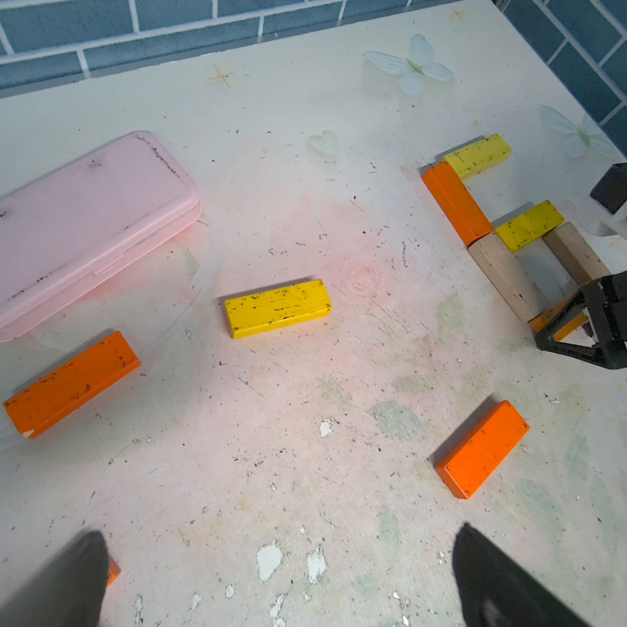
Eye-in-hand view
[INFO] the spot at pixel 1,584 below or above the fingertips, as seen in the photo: Below
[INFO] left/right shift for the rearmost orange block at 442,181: Right by 17.1 centimeters
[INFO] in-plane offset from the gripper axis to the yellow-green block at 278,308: Left by 0.2 centimeters / down by 2.9 centimeters
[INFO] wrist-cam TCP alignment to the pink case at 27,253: Left by 18.8 centimeters / up by 2.0 centimeters
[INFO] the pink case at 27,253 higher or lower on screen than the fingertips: Higher
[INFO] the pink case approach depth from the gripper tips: 19.6 centimeters
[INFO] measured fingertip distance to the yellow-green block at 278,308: 21.4 centimeters
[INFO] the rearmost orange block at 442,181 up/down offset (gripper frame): Up by 5.4 centimeters
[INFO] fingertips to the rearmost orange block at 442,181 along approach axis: 33.4 centimeters
